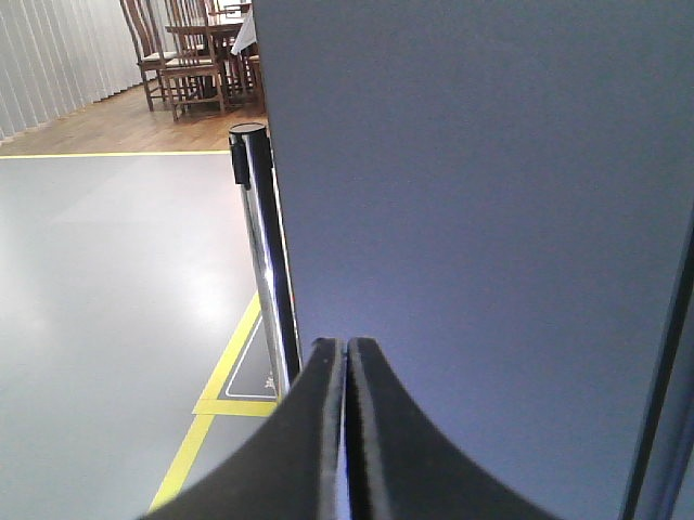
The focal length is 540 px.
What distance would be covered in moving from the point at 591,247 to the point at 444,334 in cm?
16.4

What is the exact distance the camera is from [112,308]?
210.8 cm

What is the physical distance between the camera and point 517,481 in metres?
0.633

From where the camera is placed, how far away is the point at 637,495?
25.51 inches

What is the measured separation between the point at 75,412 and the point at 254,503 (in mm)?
1802

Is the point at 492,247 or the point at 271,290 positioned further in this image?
the point at 271,290

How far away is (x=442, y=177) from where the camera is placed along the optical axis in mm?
473

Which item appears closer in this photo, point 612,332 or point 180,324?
point 612,332

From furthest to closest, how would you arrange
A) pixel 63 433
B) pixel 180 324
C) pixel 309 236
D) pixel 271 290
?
pixel 180 324
pixel 63 433
pixel 271 290
pixel 309 236

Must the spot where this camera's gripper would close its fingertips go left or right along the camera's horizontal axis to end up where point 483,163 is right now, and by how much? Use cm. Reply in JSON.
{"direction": "right", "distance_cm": 11.9}

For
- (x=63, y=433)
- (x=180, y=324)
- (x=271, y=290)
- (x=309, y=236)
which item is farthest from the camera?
(x=180, y=324)

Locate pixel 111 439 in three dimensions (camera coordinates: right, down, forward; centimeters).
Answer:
(-64.7, 54.7, 149.4)

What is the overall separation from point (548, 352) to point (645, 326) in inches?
3.63

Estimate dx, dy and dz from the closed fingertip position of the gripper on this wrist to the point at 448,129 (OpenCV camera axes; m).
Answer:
(0.087, -0.126, 0.332)

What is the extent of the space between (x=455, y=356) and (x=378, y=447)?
0.508 meters

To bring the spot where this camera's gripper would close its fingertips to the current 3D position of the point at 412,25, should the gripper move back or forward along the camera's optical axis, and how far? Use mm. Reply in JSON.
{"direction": "forward", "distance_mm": 299}

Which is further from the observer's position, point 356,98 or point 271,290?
point 271,290

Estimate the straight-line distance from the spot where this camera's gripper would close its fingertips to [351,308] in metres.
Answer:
0.433

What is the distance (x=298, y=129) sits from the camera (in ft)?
1.543

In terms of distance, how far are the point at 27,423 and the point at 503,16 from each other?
5.675ft

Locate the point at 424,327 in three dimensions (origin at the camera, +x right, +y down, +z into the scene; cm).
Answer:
(8.2, 8.8, 55.1)

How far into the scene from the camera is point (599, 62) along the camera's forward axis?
1.357 feet

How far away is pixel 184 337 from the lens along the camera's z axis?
187.9 cm

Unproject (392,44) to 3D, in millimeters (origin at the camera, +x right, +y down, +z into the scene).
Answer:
(37, -158, 427)

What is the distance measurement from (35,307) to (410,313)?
2.107 m

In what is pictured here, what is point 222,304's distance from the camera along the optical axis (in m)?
2.034

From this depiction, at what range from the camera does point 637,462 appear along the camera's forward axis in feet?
1.982
